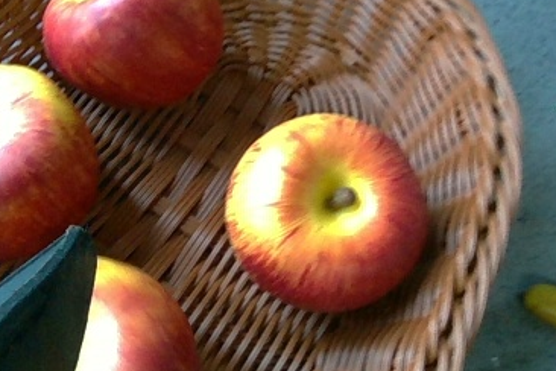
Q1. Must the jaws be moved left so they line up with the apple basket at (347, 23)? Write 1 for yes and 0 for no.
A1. 0

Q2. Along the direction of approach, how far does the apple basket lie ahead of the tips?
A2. about 0.22 metres

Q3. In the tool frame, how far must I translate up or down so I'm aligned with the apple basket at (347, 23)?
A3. down by 0.04 metres

